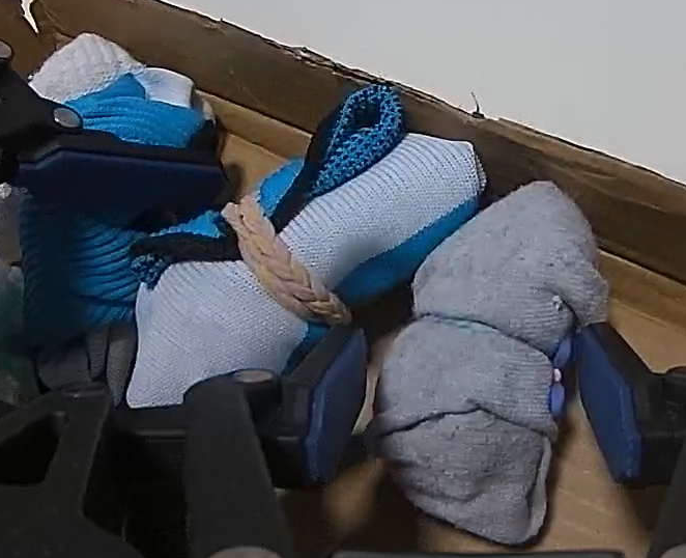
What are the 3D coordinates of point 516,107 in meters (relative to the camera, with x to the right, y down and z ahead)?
(0.053, -0.053, 0.228)

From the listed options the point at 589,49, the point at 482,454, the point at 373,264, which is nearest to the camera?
the point at 482,454

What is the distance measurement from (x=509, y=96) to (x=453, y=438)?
124 mm

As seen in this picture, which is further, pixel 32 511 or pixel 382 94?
pixel 382 94

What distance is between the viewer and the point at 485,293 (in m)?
0.154

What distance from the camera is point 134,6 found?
0.237 m

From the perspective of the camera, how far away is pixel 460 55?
24.5cm

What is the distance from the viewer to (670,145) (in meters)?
0.206

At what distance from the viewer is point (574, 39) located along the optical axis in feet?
0.767

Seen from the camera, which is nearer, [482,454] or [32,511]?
[32,511]

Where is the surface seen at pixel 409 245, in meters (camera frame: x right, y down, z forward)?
(0.016, -0.008, 0.179)

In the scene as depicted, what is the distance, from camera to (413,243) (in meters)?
0.179

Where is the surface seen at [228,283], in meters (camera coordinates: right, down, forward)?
(-0.026, 0.001, 0.172)

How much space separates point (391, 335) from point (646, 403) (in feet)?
0.335

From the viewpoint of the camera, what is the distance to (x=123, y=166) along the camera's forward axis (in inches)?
7.29

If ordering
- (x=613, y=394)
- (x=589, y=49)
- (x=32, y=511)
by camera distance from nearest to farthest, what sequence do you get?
(x=32, y=511) → (x=613, y=394) → (x=589, y=49)

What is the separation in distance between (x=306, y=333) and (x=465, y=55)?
120 mm

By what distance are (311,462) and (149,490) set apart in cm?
2.3

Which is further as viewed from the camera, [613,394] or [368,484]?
[368,484]

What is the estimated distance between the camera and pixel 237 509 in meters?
0.073

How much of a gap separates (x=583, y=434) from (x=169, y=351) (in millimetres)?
98

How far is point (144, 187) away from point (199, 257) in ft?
0.102

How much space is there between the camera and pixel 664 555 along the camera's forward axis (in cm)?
5.9
